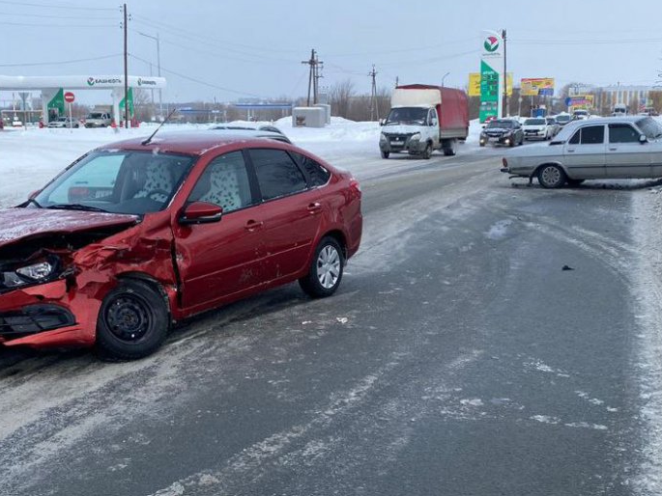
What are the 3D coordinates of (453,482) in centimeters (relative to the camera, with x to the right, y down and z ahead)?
(64, 123, 431)

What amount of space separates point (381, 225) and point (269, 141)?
246 inches

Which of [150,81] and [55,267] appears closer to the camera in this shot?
[55,267]

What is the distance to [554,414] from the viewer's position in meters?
5.29

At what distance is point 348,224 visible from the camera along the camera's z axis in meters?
8.88

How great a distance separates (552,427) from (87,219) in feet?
11.9

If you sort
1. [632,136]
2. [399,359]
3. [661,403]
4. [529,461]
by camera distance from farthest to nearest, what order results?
[632,136] > [399,359] > [661,403] > [529,461]

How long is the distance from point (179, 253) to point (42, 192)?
5.61ft

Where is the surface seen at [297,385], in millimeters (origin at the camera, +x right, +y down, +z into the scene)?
(-240, 975, 5853)

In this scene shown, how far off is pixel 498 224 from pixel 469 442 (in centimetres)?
981

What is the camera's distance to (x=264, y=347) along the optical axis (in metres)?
6.80

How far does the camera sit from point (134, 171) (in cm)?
715

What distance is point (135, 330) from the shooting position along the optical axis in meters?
6.35

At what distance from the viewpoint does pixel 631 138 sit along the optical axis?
19.9m

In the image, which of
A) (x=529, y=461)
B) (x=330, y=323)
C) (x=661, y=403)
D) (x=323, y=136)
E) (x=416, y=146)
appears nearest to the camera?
(x=529, y=461)

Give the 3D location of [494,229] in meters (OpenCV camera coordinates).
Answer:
(2.69, -0.31, 13.72)

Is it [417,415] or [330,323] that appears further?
[330,323]

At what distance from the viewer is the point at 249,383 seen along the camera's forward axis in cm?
587

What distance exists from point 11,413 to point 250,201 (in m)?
2.96

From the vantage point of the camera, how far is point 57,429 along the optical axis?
16.4ft

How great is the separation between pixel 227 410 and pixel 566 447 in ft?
6.92

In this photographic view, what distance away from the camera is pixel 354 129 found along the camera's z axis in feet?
192

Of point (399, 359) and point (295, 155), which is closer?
point (399, 359)
